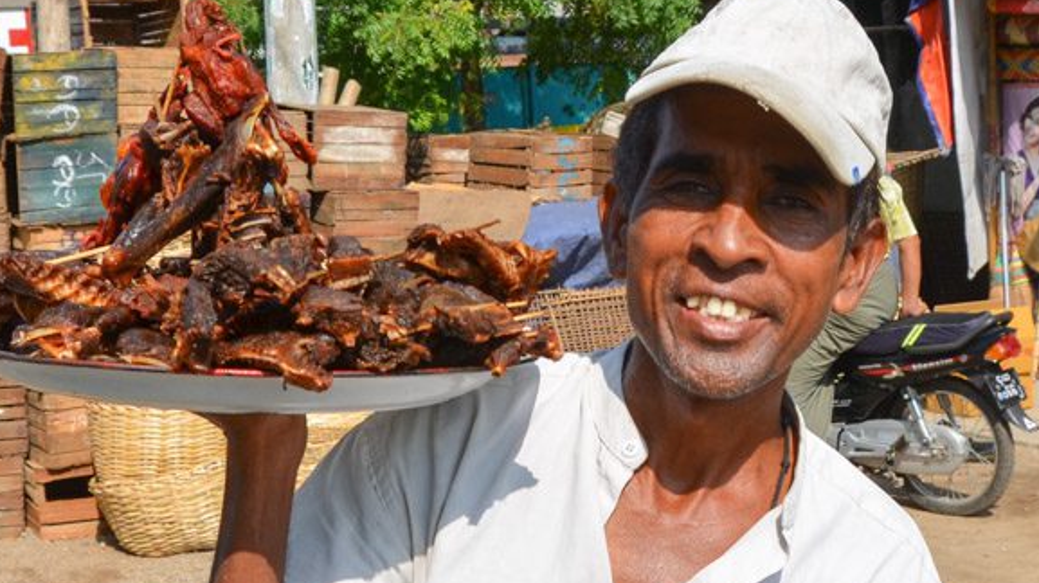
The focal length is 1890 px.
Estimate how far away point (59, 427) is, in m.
8.344
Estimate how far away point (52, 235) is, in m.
8.188
